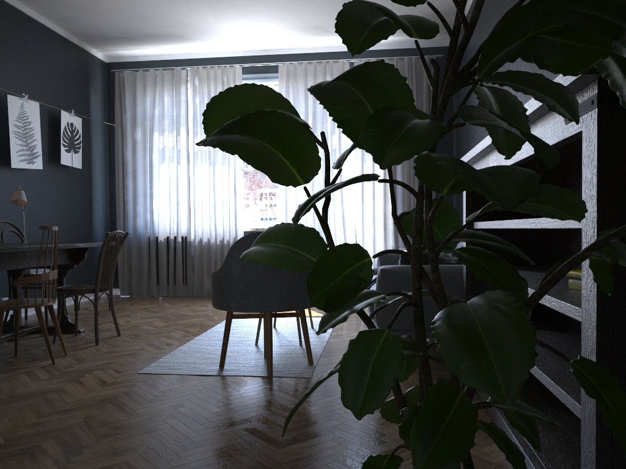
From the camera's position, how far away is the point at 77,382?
2.92 meters

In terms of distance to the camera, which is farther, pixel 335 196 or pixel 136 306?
pixel 335 196

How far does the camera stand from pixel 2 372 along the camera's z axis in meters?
3.15

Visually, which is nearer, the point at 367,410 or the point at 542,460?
the point at 367,410

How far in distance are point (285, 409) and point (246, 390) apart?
36cm

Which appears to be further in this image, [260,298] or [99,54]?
[99,54]

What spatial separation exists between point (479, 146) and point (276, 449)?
1.45 m

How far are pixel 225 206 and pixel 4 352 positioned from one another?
323cm

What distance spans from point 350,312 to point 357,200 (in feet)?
18.0

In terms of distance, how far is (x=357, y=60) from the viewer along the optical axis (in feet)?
20.6

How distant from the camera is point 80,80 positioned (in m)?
6.26

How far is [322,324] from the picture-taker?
3.05 ft

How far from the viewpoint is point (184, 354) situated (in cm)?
354

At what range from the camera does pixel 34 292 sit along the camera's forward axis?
213 inches

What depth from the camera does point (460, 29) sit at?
35.1 inches

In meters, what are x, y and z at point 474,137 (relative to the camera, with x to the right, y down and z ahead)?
(1.50, -0.99, 5.05)

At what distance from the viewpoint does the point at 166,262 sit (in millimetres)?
6667

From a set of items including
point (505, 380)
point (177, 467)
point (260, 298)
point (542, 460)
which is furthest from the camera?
point (260, 298)

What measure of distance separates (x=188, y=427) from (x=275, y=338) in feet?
6.01

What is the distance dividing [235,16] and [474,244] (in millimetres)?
3869

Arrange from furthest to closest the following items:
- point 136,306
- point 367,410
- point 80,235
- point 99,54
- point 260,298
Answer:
point 99,54 > point 80,235 > point 136,306 > point 260,298 > point 367,410

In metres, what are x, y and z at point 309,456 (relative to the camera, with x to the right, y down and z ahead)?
(-0.01, 0.77, 1.94)

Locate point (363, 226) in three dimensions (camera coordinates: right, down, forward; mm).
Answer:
(586, -197, 6302)
